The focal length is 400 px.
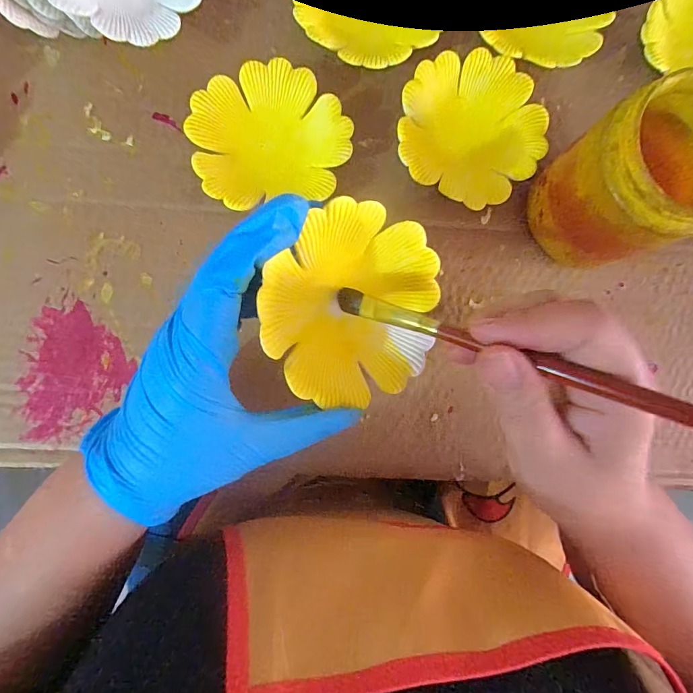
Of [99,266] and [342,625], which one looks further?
[99,266]

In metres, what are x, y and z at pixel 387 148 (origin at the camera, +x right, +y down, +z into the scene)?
(0.029, -0.141, 0.285)

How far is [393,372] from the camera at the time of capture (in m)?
0.219

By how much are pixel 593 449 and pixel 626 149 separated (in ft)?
0.495

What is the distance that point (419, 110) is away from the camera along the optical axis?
0.272 meters

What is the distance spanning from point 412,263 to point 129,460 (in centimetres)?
16.2

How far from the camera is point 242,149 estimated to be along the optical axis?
268 millimetres

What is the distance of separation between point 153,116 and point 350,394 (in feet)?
0.789

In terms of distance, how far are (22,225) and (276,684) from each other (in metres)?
0.307

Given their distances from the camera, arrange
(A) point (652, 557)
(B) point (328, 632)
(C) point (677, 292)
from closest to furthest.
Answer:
(B) point (328, 632) < (A) point (652, 557) < (C) point (677, 292)

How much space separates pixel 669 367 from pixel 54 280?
1.448 ft

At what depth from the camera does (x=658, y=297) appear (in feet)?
0.975

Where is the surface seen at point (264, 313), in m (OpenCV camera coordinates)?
(-0.035, -0.014, 0.169)

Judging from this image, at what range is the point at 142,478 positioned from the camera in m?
0.170

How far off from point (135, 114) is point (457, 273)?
9.86 inches

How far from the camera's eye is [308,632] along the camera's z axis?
6.21 inches

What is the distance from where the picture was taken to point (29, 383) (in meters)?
0.262

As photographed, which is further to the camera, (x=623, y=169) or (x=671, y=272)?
(x=671, y=272)

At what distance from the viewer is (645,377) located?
14.2 cm

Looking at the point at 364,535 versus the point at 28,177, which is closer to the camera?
the point at 364,535

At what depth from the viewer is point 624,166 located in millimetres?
201

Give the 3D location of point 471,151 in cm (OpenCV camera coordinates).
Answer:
(8.7, -13.6, 27.8)

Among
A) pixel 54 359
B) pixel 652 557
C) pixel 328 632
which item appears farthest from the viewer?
pixel 54 359
